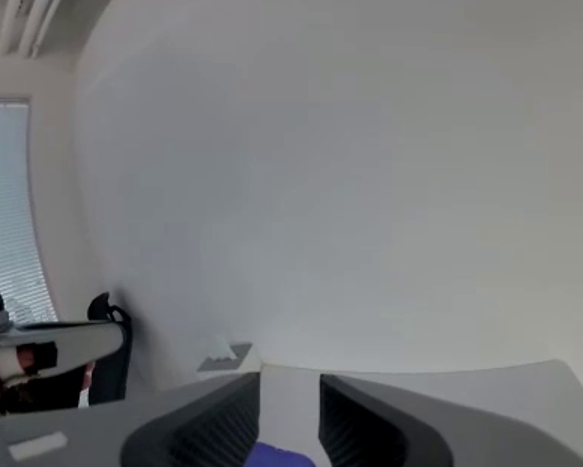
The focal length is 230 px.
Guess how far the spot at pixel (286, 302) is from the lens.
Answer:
46.1 cm
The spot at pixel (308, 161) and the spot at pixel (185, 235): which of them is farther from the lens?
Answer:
the spot at pixel (185, 235)
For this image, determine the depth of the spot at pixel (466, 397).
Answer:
25.9 cm
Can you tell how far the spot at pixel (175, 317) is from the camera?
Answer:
66.4 cm
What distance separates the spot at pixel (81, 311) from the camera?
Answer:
87.0 cm
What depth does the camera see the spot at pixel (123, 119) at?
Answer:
67.7 cm
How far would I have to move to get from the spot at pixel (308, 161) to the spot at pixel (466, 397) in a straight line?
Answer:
48.9 cm
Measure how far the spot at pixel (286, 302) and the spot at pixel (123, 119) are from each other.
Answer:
84.5 cm
